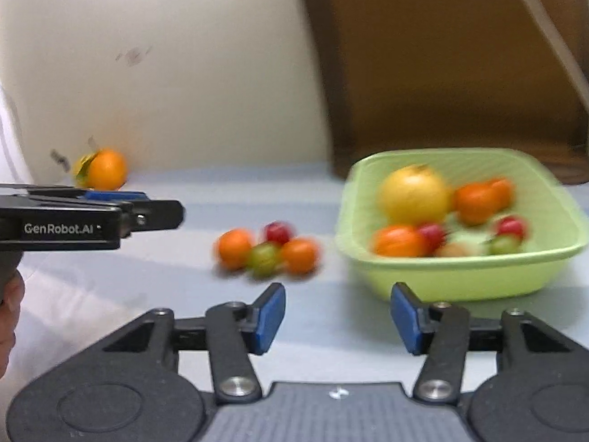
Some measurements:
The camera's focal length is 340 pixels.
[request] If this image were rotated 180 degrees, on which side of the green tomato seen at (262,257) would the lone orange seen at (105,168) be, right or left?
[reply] right
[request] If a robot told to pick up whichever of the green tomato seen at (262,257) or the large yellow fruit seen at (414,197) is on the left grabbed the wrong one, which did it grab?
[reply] the large yellow fruit
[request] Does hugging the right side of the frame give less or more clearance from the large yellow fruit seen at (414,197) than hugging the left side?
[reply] less
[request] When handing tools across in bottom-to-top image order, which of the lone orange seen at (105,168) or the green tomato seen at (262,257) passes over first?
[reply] the green tomato
